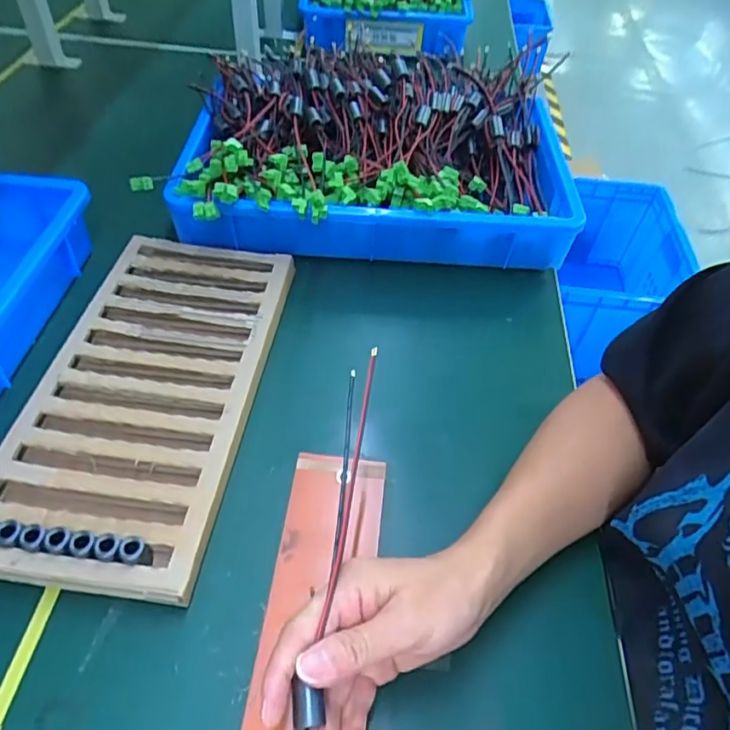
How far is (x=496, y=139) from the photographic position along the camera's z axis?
691mm

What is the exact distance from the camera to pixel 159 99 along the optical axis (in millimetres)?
725

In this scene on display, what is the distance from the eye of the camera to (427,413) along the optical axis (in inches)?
20.56

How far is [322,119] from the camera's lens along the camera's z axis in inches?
25.05

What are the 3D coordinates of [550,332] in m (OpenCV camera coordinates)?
(0.186, -0.033, 0.582)

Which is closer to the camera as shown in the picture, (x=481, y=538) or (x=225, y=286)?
(x=481, y=538)

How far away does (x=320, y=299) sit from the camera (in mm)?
606

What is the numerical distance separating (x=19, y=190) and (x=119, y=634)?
1.411 feet

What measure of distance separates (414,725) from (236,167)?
0.48 meters

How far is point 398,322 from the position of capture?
595 millimetres

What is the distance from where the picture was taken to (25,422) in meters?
0.46

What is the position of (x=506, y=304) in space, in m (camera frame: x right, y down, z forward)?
(0.149, -0.064, 0.610)

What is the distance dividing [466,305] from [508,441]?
0.17 meters

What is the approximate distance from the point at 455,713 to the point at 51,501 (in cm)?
31.8

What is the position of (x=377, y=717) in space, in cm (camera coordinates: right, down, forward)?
(0.7, 21.4, 35.4)

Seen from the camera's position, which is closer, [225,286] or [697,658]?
[697,658]

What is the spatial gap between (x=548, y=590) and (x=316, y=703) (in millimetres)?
183

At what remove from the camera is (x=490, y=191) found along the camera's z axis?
0.68m

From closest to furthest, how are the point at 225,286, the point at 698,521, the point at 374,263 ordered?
the point at 698,521 < the point at 225,286 < the point at 374,263

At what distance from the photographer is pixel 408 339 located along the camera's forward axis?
0.58 meters

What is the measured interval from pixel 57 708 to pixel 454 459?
324 millimetres

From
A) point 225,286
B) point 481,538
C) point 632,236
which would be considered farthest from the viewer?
point 632,236

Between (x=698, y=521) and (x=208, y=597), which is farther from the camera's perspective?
(x=208, y=597)
